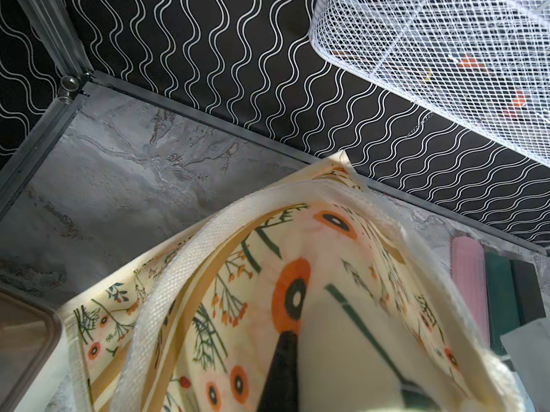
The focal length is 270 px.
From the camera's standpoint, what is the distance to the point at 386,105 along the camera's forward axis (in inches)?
17.53

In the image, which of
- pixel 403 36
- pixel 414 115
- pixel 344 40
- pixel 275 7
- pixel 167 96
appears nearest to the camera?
pixel 403 36

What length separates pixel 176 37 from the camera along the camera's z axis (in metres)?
0.444

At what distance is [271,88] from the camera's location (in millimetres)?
480

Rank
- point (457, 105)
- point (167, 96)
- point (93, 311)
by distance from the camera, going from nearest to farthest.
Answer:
point (457, 105), point (93, 311), point (167, 96)

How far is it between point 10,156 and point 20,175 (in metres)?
0.047

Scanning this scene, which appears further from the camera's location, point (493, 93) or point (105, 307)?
point (105, 307)

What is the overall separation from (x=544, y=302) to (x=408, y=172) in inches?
18.42

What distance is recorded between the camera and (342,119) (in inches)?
19.57

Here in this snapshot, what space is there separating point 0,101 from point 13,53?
0.068m

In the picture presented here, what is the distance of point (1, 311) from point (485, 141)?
2.216 feet

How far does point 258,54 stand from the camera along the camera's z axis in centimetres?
43.0

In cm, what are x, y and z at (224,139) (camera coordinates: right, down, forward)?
(-9.6, -12.4, 54.2)

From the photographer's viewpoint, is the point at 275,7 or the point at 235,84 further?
the point at 235,84

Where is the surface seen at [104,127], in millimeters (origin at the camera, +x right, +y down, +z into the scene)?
(-287, -126, 496)

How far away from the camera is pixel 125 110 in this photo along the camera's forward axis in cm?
51.4

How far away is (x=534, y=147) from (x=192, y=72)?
514 millimetres

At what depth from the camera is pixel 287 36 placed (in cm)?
39.3

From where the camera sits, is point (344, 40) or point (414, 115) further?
point (414, 115)

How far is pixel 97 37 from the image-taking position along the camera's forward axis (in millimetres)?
487

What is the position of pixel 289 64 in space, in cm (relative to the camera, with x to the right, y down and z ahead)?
(2.5, -21.3, 43.1)

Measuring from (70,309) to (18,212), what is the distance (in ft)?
0.756

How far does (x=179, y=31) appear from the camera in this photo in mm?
433
